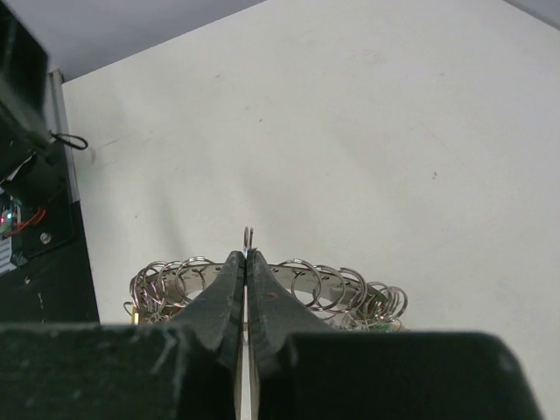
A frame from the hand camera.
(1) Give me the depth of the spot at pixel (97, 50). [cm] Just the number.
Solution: 69.4
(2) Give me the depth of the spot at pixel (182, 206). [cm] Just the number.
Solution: 46.8
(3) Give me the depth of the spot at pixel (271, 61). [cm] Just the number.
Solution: 60.5
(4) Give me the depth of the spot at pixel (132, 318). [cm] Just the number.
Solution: 38.3
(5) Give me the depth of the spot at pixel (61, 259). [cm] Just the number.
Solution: 44.6
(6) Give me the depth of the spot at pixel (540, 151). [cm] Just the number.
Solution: 44.5
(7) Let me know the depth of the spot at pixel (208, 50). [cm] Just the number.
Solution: 64.9
